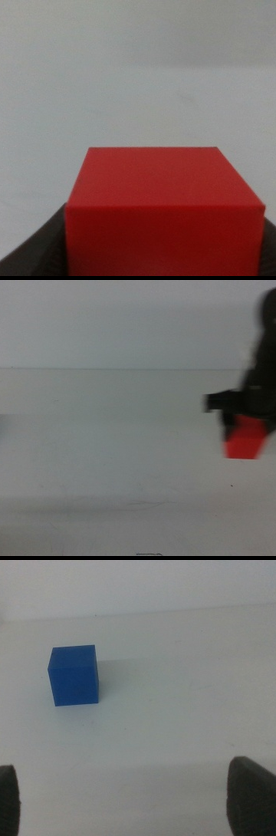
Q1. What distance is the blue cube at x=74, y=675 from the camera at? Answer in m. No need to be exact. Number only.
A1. 0.37

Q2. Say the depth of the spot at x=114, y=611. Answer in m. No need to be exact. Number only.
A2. 0.60

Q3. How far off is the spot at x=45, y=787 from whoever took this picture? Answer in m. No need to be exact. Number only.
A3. 0.29

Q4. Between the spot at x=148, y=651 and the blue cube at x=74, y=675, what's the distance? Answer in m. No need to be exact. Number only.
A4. 0.16

